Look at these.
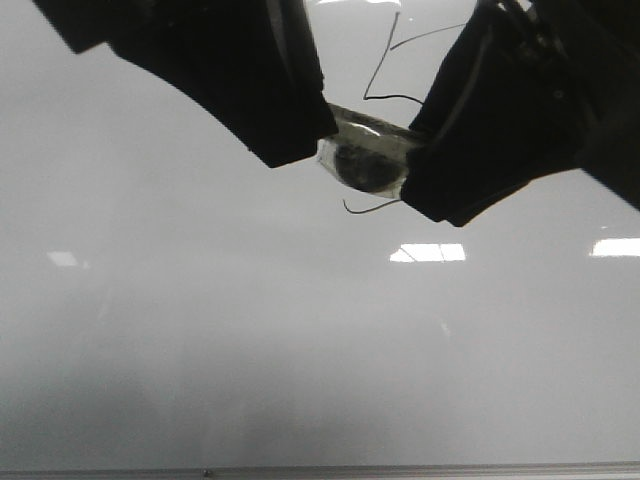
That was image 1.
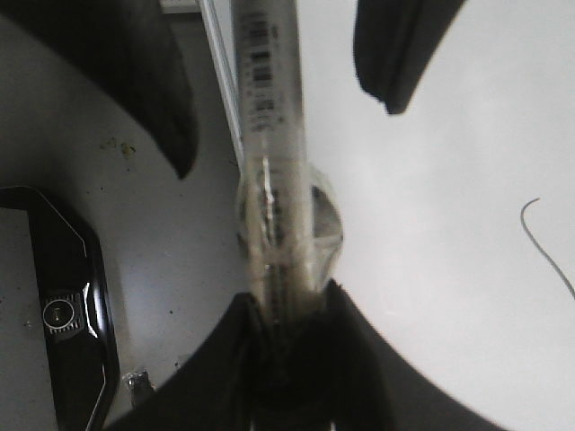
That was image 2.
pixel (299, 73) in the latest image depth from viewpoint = 0.10 m
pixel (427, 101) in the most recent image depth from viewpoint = 0.29 m
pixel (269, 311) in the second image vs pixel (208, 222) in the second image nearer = pixel (269, 311) in the second image
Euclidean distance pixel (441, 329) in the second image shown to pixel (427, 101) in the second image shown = 0.15 m
